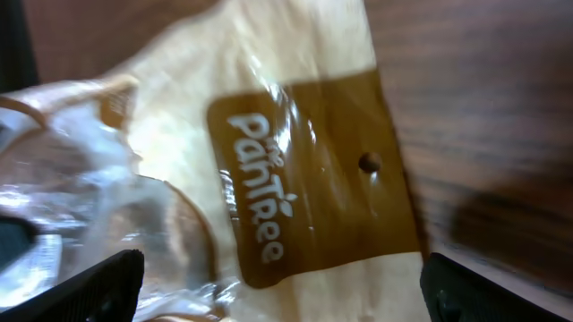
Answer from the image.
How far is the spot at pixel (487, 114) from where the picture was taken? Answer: 3.5 inches
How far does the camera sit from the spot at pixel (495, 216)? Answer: 3.7 inches
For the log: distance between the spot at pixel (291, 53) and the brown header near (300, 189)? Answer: 2.2 inches
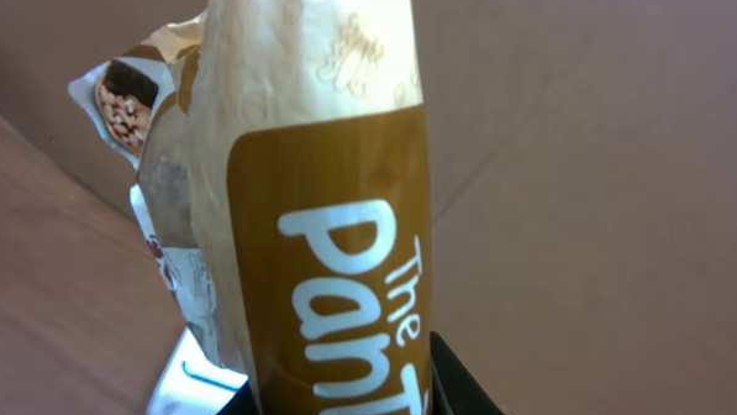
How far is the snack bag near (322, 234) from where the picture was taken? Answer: 2.2 inches
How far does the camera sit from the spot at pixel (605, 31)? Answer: 10.3 inches
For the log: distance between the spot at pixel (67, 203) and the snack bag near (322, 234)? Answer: 23.0 inches
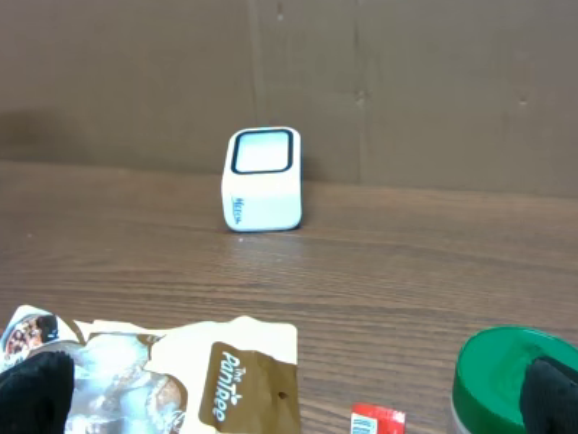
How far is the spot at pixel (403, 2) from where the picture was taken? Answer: 20.8 inches
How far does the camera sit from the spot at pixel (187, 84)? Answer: 27.1 inches
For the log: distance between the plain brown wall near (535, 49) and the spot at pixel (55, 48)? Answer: 27.8 inches
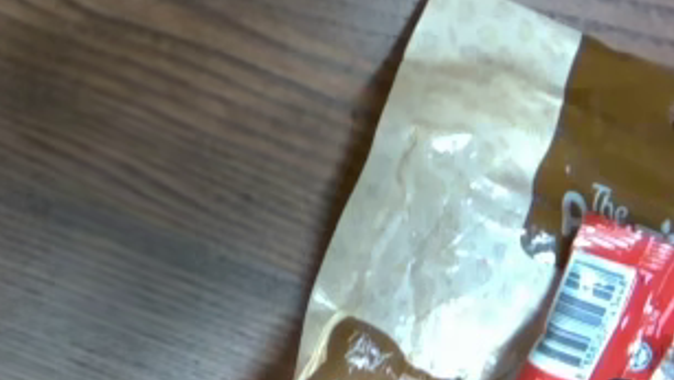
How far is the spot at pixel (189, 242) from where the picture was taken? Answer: 8.7 inches
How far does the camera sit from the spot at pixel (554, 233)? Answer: 8.0 inches
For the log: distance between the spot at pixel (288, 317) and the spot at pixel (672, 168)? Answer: 4.6 inches
